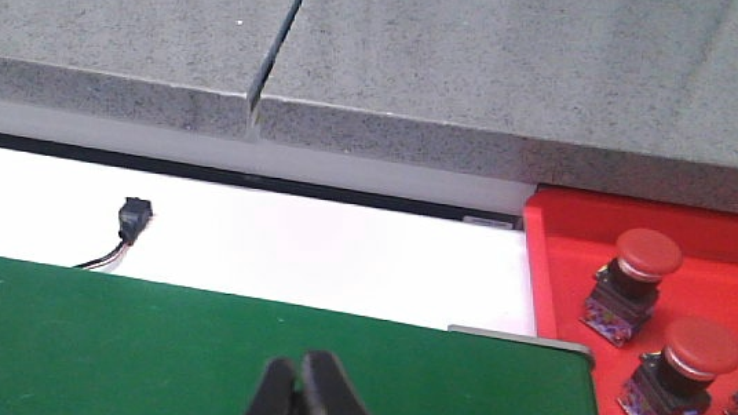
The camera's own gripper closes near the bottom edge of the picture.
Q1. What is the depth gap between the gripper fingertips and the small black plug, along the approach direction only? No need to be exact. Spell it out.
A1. Thirty-nine centimetres.

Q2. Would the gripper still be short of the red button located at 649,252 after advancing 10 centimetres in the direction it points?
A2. Yep.

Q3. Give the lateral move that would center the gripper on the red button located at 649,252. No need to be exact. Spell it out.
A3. Right by twenty-one centimetres.

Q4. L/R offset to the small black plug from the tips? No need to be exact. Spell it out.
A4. Left by thirteen centimetres.

